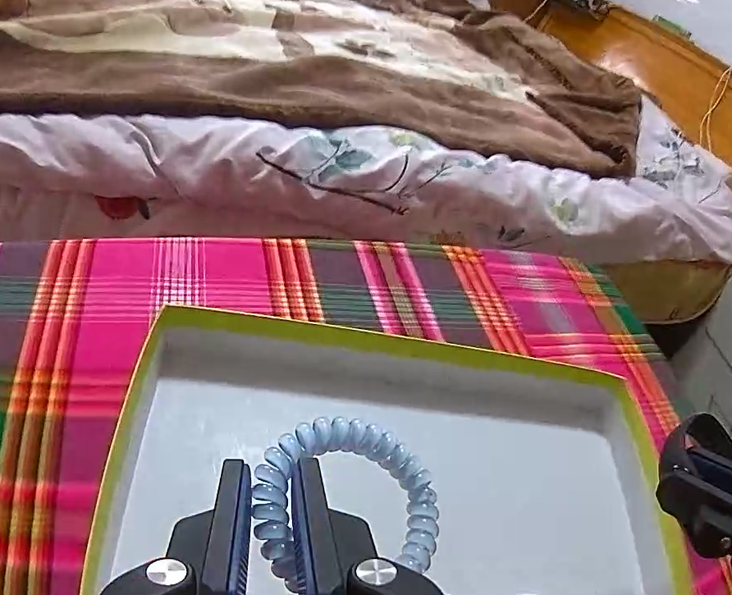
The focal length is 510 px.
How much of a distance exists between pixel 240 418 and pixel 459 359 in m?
0.120

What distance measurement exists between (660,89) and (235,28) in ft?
4.609

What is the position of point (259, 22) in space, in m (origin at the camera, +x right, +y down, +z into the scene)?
(-0.209, -0.620, 0.992)

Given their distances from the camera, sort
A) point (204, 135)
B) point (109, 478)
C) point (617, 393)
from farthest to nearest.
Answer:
point (204, 135) → point (617, 393) → point (109, 478)

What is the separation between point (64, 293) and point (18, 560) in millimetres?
160

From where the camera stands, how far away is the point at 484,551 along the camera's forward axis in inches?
8.45

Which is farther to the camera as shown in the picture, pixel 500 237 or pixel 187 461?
pixel 500 237

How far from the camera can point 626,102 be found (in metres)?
1.166

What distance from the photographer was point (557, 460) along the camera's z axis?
269mm

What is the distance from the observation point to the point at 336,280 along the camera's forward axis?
0.330m

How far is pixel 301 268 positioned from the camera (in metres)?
0.329

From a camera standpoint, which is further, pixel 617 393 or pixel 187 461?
pixel 617 393

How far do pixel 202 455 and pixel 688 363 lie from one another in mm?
1157

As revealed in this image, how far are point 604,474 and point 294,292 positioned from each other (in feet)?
0.737

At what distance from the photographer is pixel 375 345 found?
10.18 inches

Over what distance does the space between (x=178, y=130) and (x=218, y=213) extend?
11.2 cm

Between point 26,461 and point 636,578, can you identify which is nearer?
point 26,461

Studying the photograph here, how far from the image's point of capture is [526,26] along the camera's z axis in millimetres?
1581

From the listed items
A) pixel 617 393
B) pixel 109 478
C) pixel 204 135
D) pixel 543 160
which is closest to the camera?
pixel 109 478

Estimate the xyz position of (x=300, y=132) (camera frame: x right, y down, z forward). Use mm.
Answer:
(-76, -208, 609)

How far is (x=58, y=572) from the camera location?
150 mm

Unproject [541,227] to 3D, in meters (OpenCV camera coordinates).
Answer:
(0.260, -0.104, 0.710)

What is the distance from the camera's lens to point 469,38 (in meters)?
1.533
